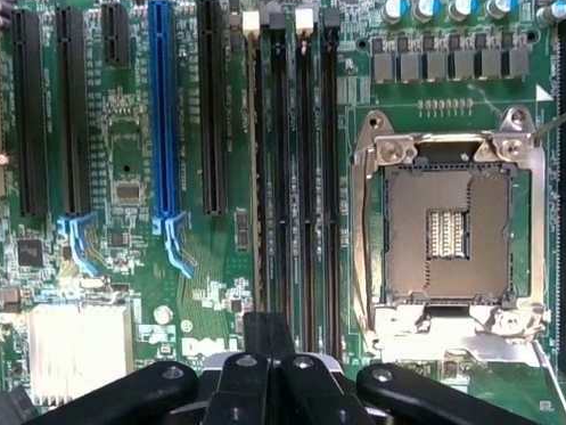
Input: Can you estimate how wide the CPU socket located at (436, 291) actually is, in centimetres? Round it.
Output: 8 centimetres.
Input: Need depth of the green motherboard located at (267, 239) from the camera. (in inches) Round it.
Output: 8 inches.
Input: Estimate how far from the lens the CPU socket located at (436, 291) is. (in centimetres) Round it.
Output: 19 centimetres.
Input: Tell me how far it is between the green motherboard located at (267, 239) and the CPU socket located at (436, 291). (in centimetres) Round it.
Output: 7 centimetres.
